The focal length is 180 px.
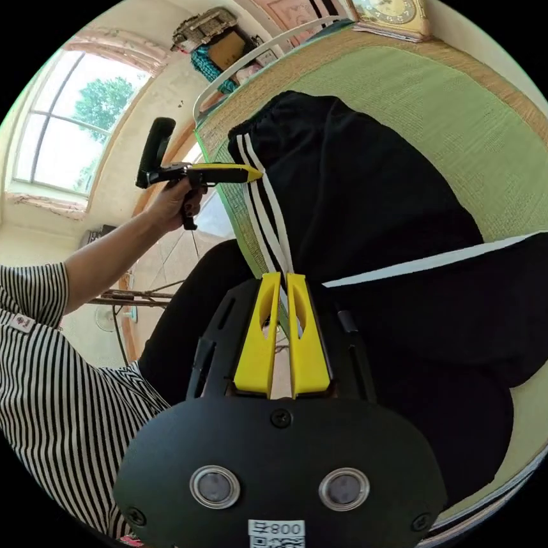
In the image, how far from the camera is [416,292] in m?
0.15

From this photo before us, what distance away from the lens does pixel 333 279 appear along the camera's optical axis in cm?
19.8

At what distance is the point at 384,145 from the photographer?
0.554 ft

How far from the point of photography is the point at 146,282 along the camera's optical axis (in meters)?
1.96

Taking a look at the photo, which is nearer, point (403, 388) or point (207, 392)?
point (207, 392)

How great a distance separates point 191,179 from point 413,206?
29.1 cm

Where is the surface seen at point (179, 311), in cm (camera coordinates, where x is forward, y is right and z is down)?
(28.6, -16.6, 6.4)

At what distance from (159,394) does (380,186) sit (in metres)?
0.47

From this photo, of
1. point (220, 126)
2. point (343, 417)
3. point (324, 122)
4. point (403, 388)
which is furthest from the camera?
point (220, 126)

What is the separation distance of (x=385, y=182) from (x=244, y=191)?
8.22 inches

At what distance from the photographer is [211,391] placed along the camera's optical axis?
54mm

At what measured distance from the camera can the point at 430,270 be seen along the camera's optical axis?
139mm

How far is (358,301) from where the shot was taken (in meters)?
0.18

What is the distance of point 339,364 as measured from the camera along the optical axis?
0.06 meters

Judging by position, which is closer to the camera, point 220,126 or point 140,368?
point 140,368

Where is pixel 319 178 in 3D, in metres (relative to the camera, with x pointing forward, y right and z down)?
(0.215, 0.059, -0.127)

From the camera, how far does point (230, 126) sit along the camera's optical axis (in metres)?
0.39

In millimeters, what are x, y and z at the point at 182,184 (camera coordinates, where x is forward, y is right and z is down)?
(235, -140, -135)

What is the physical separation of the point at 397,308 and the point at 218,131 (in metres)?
0.60

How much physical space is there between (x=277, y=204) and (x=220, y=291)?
166 millimetres

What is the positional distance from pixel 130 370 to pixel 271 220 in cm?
39.7

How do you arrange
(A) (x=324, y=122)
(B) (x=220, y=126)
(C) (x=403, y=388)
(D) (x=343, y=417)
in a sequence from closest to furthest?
(D) (x=343, y=417), (C) (x=403, y=388), (A) (x=324, y=122), (B) (x=220, y=126)

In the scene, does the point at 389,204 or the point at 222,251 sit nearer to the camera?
the point at 389,204
